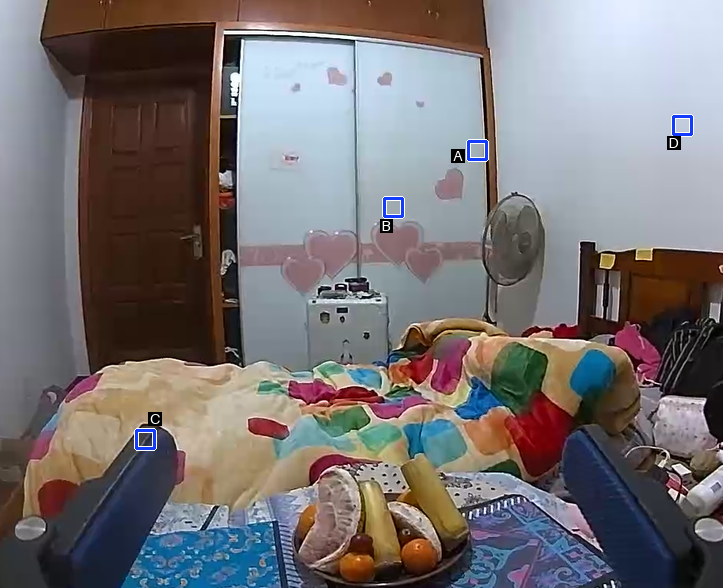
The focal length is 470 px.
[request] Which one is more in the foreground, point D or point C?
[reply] point C
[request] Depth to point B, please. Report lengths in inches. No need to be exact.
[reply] 96
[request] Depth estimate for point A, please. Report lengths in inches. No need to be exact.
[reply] 99
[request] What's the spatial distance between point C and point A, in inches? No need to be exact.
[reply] 105
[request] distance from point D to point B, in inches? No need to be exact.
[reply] 59
